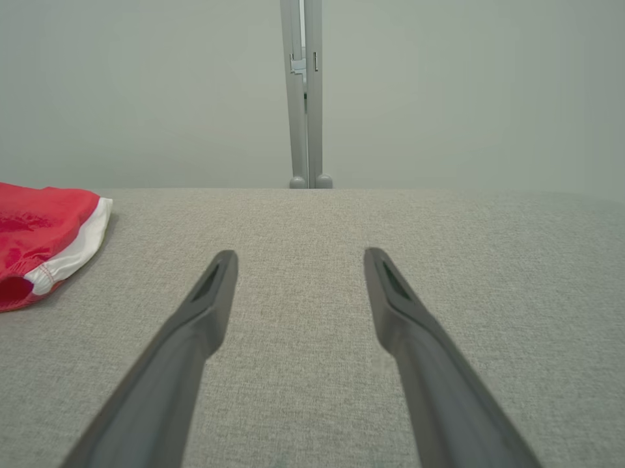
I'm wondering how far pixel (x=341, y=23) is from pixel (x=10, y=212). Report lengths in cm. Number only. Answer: 58.5
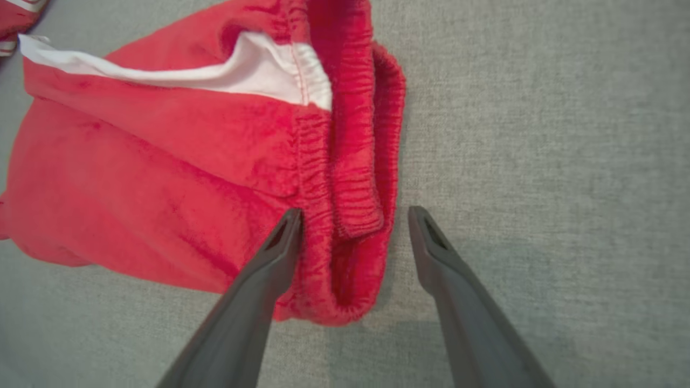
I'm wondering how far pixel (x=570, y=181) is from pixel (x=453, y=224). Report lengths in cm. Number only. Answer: 4.4
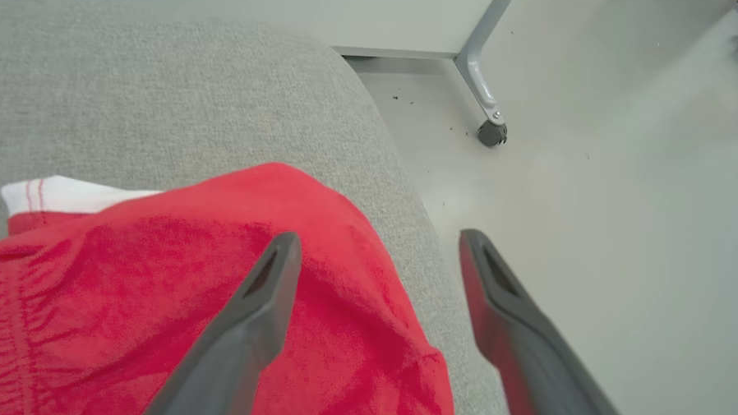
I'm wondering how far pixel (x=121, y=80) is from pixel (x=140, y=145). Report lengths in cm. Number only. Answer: 4.6
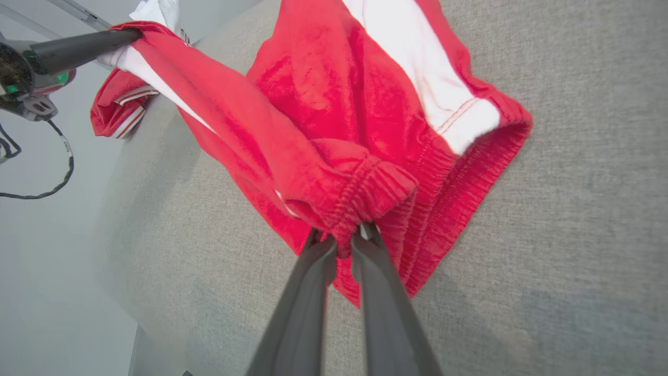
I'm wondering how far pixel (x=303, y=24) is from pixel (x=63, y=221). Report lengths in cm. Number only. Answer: 85.9
